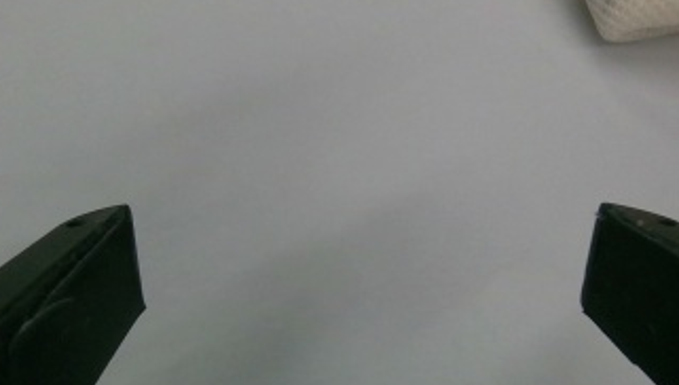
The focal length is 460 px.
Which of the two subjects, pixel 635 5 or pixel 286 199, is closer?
pixel 286 199

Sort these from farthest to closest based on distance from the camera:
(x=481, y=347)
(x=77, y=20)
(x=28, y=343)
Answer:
(x=77, y=20) > (x=481, y=347) > (x=28, y=343)

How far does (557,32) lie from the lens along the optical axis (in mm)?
243

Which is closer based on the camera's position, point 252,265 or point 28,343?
point 28,343

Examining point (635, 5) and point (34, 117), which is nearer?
point (34, 117)

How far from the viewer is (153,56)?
19.9 cm

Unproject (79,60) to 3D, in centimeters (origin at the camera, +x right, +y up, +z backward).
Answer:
(-11.3, 5.7, -19.2)

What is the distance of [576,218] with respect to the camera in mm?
189

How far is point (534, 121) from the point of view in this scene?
21.1cm

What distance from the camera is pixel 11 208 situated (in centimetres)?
15.7

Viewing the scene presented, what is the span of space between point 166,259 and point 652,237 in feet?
0.452

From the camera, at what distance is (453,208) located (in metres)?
0.183

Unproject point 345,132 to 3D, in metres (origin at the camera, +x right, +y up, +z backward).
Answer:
(0.002, 0.025, -0.193)

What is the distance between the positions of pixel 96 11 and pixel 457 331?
0.208 m

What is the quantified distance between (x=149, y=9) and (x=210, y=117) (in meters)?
0.071

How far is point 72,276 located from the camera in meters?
0.068

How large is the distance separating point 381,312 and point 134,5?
17.9 centimetres

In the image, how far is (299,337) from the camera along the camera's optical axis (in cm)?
15.1

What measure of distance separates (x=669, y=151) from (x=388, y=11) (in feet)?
0.475

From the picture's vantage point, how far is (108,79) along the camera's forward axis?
18.9 centimetres

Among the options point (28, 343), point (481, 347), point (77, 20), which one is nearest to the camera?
point (28, 343)

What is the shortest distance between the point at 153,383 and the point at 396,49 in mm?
173

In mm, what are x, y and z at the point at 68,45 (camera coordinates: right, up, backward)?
(-119, 65, -195)
